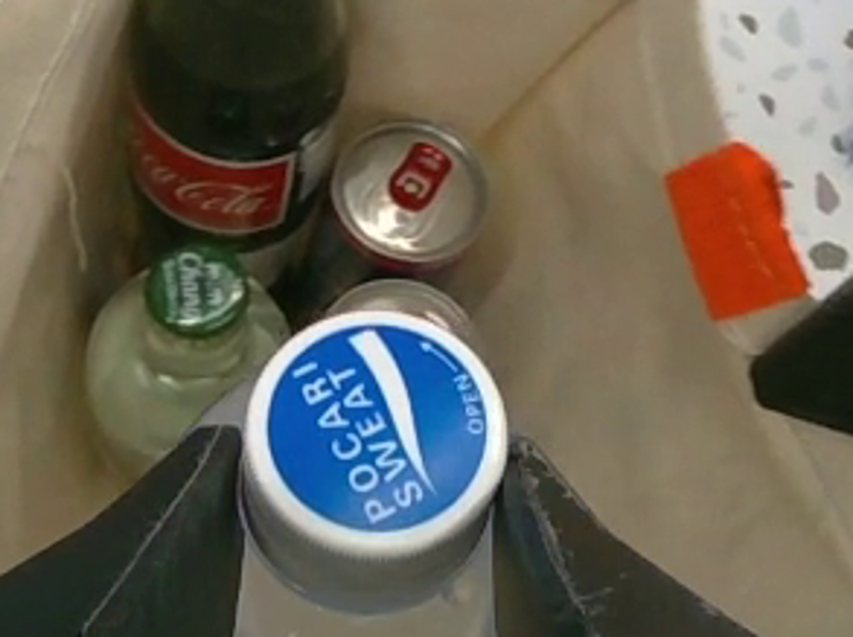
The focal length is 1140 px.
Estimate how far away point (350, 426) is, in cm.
12.1
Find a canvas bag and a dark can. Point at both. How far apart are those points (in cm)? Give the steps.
Canvas bag: pixel (522, 1), depth ≈ 30.9 cm
Dark can: pixel (406, 202), depth ≈ 36.3 cm
Offset across the image ≈ 6.1 cm
Depth offset = 36.3 - 30.9 = 5.4 cm
Total distance = √(offset across the image² + depth offset²) = √(6.1² + 5.4²) = 8.1 cm
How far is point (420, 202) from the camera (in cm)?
36.4
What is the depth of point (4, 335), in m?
0.264
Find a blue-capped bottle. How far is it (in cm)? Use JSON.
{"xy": [374, 429], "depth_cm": 12.1}
